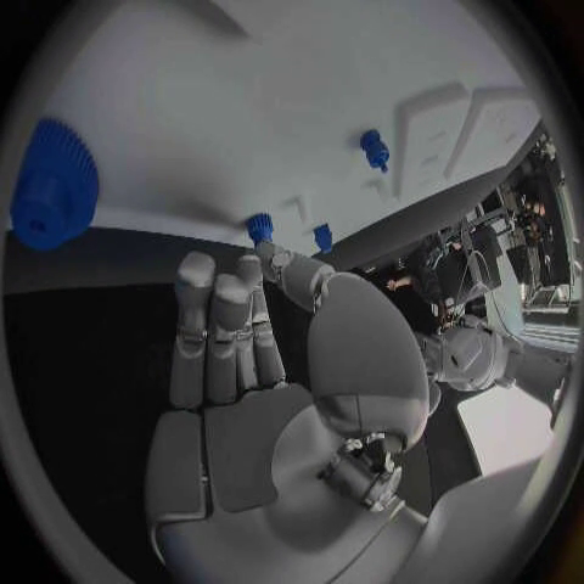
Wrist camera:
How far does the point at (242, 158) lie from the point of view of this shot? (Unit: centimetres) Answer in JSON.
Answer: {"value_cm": 7.6}
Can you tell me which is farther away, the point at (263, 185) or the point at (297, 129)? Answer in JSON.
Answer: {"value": "point at (263, 185)"}
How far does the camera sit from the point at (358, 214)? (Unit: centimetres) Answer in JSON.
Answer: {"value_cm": 18.1}
